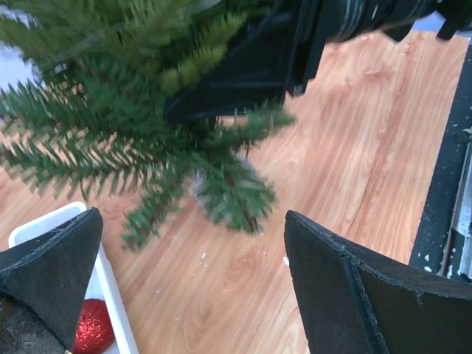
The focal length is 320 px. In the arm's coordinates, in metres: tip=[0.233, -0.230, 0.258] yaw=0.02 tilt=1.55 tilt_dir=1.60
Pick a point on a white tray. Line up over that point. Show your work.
White tray: at (102, 276)
Where the gripper would land: (233, 335)
Gap right in the picture ≈ -0.131 m
Gap up in the picture ≈ 0.050 m
Picture right, in the arm's axes = (cos(yaw), sin(yaw)) = (cos(0.02), sin(0.02)) = (1.000, 0.020)
Picture up, in the arm's axes = (-sin(yaw), cos(yaw)) = (-0.020, 1.000)
Move = gap right × picture right + gap up × picture up = -0.131 × (1.000, 0.020) + 0.050 × (-0.020, 1.000) = (-0.132, 0.047) m
Target = tip + move = (0.233, -0.230) + (-0.132, 0.047) = (0.101, -0.183) m
Distance to move = √((-0.132)² + 0.047²) = 0.140 m
Lined up before the move (within 0.02 m)? 0.140 ≥ 0.02, so no
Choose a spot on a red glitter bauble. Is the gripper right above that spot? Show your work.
Red glitter bauble: at (94, 333)
Where the gripper would land: (233, 335)
Gap right in the picture ≈ -0.134 m
Gap up in the picture ≈ -0.006 m
Picture right, in the arm's axes = (cos(yaw), sin(yaw)) = (cos(0.02), sin(0.02)) = (1.000, 0.020)
Picture up, in the arm's axes = (-sin(yaw), cos(yaw)) = (-0.020, 1.000)
Move = gap right × picture right + gap up × picture up = -0.134 × (1.000, 0.020) + (-0.006) × (-0.020, 1.000) = (-0.134, -0.009) m
Target = tip + move = (0.233, -0.230) + (-0.134, -0.009) = (0.099, -0.239) m
Distance to move = √((-0.134)² + (-0.009)²) = 0.134 m
Lined up (within 0.02 m)? 0.134 ≥ 0.02, so no
